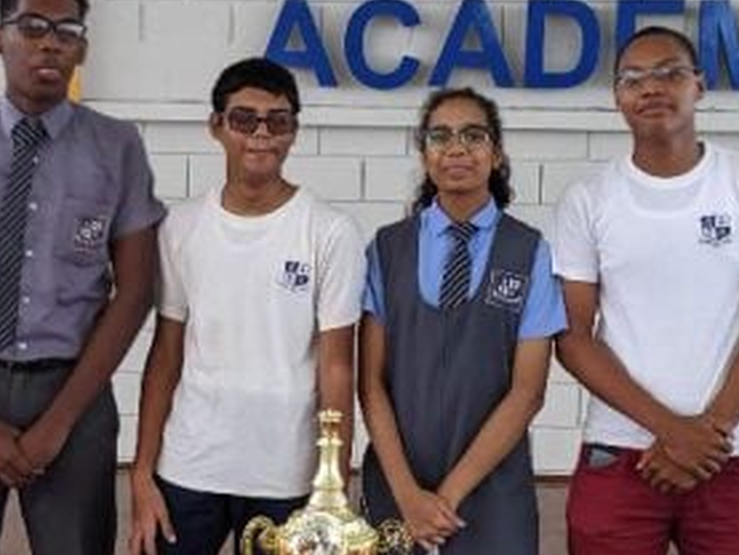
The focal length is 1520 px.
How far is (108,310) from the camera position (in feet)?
8.70

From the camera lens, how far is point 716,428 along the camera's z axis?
241cm

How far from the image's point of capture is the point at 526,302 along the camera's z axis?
2.42 metres

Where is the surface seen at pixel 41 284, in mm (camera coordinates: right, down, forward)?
(-562, 12, 2600)

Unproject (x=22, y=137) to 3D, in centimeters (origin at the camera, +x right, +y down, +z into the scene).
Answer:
(-60, -24, 265)

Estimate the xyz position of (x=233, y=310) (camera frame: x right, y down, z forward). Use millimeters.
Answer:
(-221, 55, 2467)

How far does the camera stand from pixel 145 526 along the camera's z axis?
2.47m

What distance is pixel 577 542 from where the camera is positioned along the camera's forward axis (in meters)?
2.52

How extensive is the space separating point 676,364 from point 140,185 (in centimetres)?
98

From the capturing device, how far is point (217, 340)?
2.48m

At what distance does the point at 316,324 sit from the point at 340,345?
0.06m

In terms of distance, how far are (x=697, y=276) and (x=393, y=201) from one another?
3493 millimetres

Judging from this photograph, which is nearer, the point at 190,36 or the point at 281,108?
the point at 281,108

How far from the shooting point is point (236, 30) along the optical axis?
586 cm

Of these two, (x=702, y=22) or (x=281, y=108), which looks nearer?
(x=281, y=108)

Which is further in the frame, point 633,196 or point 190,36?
point 190,36

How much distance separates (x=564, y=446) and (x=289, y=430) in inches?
143

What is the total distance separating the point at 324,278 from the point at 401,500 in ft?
1.25

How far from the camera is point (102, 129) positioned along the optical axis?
8.85 ft

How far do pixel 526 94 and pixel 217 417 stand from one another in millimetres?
3627

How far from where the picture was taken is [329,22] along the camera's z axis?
5.86 meters
